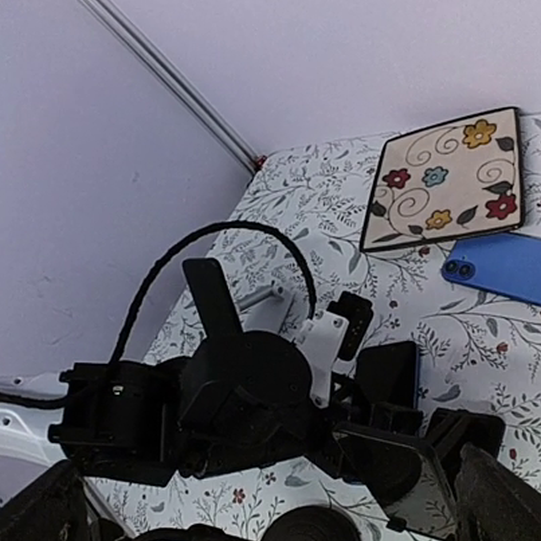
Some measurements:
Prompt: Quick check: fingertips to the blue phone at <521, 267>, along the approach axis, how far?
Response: I'd say 298mm.

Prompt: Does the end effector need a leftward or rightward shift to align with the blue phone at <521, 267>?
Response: Right, as far as I can tell.

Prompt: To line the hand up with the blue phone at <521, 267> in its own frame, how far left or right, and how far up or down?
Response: Move 255mm right and 99mm down.

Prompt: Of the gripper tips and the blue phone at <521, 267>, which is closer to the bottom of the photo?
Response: The gripper tips are closer to the bottom edge than the blue phone at <521, 267>.

